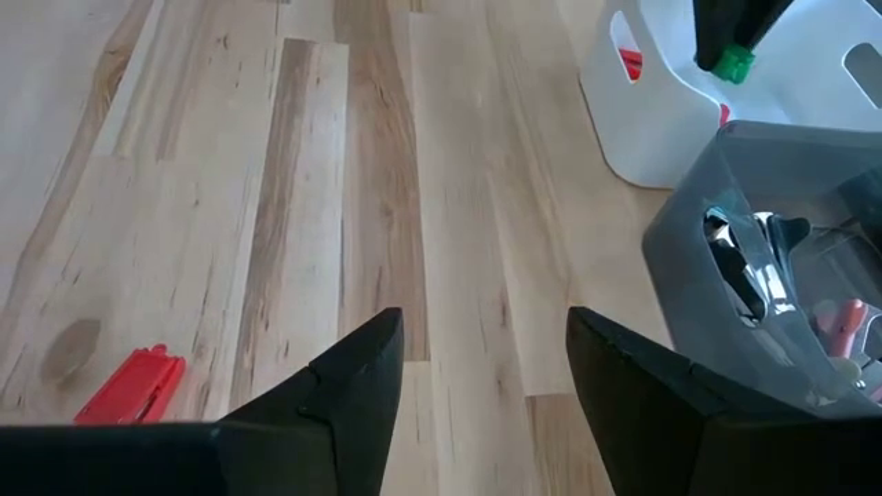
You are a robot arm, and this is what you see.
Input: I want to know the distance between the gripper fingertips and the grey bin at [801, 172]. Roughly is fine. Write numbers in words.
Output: twenty-seven centimetres
